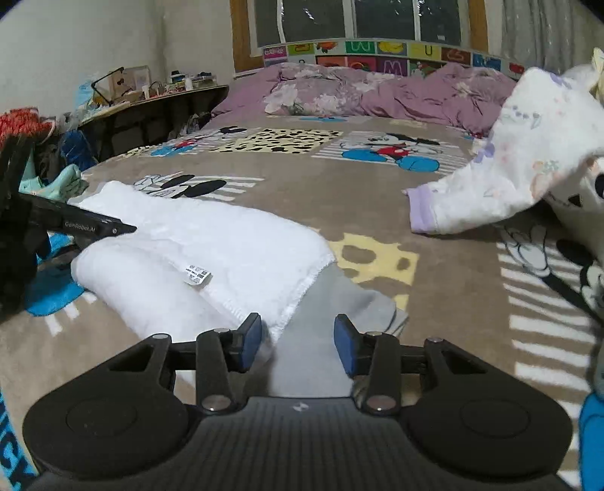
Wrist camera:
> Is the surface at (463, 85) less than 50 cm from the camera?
Nope.
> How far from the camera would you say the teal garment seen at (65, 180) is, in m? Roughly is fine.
0.40 m.
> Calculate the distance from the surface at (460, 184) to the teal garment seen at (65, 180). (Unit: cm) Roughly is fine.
66 cm.
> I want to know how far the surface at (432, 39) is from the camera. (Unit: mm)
994 mm.
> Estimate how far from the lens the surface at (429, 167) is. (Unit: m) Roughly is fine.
0.42 m.
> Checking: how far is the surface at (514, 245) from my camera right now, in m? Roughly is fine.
0.23 m.
